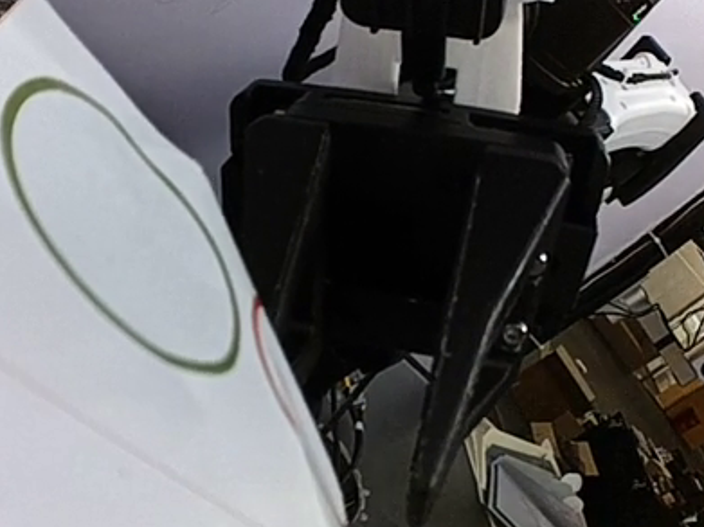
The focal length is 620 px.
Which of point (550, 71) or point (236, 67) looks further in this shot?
point (236, 67)

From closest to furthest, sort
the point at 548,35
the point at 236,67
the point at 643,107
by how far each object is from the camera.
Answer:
1. the point at 548,35
2. the point at 643,107
3. the point at 236,67

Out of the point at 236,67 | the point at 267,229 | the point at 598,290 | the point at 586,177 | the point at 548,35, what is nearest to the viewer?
the point at 267,229

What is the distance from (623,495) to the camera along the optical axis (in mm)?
3085

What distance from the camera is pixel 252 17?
2.105ft

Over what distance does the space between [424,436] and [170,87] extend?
26.21 inches

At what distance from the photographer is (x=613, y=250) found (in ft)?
2.418

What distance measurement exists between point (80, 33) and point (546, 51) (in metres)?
0.637

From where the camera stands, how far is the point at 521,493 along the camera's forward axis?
77.9 cm

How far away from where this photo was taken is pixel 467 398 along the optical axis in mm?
105

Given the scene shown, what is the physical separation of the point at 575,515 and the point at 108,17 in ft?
2.864

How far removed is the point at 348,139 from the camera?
146mm

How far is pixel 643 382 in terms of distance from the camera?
190.08 inches

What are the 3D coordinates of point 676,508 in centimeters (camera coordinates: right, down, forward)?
(189.1, 143.4, 308.0)

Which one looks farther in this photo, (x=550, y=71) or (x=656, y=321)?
(x=656, y=321)

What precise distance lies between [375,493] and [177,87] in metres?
0.496

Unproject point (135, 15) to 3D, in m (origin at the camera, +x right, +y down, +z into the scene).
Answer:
(-0.250, -0.286, 0.645)

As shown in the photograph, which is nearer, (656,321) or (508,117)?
(508,117)

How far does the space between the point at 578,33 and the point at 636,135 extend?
8.48 inches

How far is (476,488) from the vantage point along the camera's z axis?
0.742 metres

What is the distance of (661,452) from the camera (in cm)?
349.2

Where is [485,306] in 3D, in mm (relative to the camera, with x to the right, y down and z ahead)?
(25, 8, 112)
